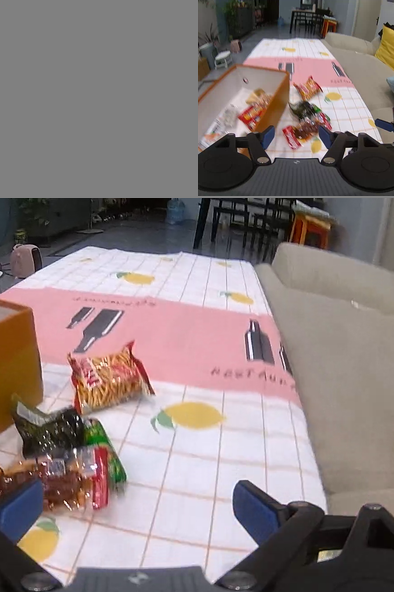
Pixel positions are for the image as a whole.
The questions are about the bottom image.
Checking: how far is pixel (276,480) from my camera right now (cm)? No need to be exact. Digits only.
Answer:
26
What's the depth to pixel (53,250) (cm)? No need to be exact. Digits only.
Answer:
233
is the camera less than 10 cm away from pixel (224,495)
Yes or no?
Answer:
no
I need to know which is nearer the camera, pixel (369,364) or pixel (245,419).
Answer:
pixel (245,419)
